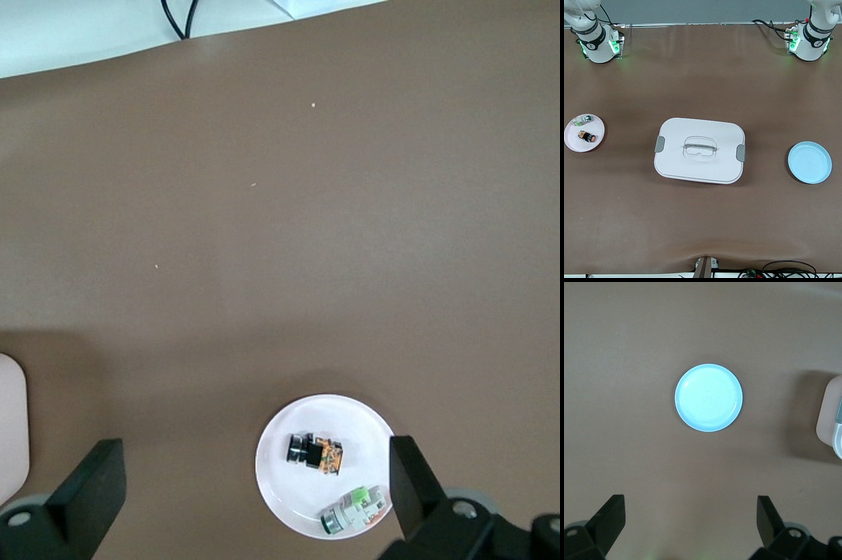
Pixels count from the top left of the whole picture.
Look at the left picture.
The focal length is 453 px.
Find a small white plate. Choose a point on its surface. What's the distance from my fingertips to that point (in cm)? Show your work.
Where the fingertips would meet: at (256, 446), depth ~ 16.4 cm
Small white plate: at (293, 496), depth ~ 58.3 cm
Ahead = object depth - fingertip depth = 58.3 - 16.4 = 41.9 cm
Right of the fingertips ~ 2.0 cm
Down from the fingertips ~ 21.9 cm
Total distance = sqrt(ahead**2 + right**2 + down**2) = sqrt(41.9**2 + 2.0**2 + 21.9**2) = 47.3 cm
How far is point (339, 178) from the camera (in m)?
0.580
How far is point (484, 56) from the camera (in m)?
0.565
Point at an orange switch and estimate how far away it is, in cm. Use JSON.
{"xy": [315, 454], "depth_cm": 55.2}
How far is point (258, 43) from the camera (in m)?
0.587
